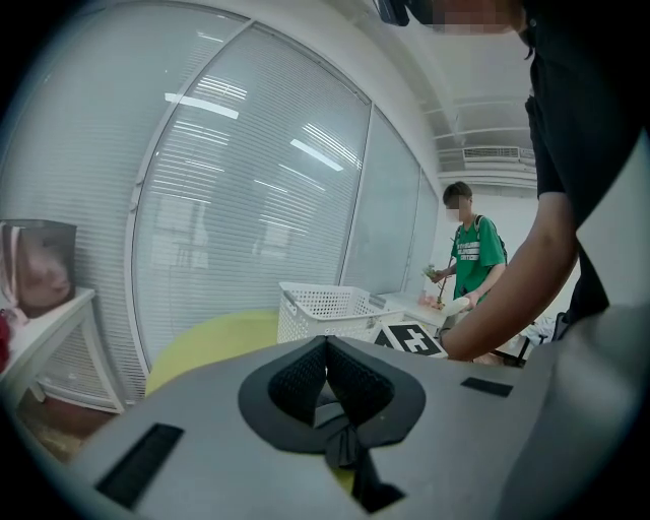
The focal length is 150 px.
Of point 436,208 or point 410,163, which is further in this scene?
point 436,208

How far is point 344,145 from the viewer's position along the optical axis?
838 millimetres

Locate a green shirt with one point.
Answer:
(472, 254)

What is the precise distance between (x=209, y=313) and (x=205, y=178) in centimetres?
56.9

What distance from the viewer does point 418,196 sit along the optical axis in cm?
161.9

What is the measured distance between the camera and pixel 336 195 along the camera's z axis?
877 millimetres

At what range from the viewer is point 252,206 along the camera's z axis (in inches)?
24.18

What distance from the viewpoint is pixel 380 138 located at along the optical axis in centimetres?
103.0

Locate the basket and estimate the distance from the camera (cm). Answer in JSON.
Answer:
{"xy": [325, 310], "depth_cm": 57.0}

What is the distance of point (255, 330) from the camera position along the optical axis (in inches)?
19.96

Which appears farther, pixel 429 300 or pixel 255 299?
pixel 429 300

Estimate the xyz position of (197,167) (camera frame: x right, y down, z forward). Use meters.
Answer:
(-0.497, -0.365, 0.436)

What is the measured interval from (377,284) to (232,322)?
1.14 m

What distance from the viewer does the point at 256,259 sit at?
67.0cm

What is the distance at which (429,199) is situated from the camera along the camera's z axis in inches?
73.43

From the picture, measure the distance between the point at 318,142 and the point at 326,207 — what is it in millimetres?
378

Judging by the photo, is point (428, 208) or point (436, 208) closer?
point (428, 208)

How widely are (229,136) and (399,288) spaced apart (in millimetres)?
1919

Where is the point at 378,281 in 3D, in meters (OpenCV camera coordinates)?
(0.468, 0.188, 1.317)
